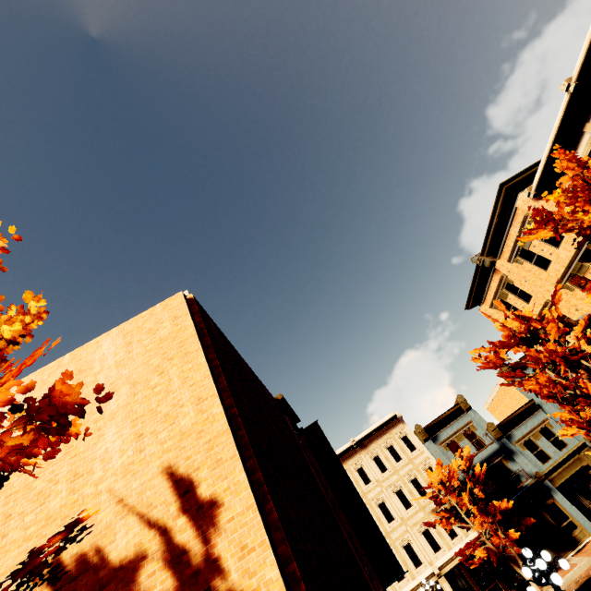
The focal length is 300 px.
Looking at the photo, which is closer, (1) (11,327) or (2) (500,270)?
(1) (11,327)

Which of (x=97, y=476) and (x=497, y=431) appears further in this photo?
(x=497, y=431)

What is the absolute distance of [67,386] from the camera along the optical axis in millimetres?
2055

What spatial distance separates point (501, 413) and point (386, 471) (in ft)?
52.0

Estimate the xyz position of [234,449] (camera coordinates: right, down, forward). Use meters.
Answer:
(-0.95, 2.38, 4.57)

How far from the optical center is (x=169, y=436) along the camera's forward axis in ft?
16.4

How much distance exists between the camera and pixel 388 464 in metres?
26.4

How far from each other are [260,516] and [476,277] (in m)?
23.5

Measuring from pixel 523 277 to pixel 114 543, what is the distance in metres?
23.3

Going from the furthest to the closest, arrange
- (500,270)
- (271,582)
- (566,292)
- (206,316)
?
(500,270) > (566,292) > (206,316) > (271,582)

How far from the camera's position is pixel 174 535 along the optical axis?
4035 mm

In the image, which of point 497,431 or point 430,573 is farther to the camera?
point 497,431

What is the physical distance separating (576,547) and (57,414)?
31.9m

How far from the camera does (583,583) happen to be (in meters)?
16.0

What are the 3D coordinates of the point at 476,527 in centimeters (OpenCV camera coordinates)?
(1178, 1508, 1919)

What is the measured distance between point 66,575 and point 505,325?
18.5m

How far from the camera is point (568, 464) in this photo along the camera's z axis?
22859 millimetres

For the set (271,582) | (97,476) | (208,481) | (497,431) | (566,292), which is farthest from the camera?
(497,431)

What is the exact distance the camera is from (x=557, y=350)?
14.3m

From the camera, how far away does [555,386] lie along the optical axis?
13727 millimetres

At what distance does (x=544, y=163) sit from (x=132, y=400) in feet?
64.3

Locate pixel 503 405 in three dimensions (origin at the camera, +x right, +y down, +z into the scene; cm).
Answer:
(2187, 1159, 3103)

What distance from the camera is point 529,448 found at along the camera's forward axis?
24.3m
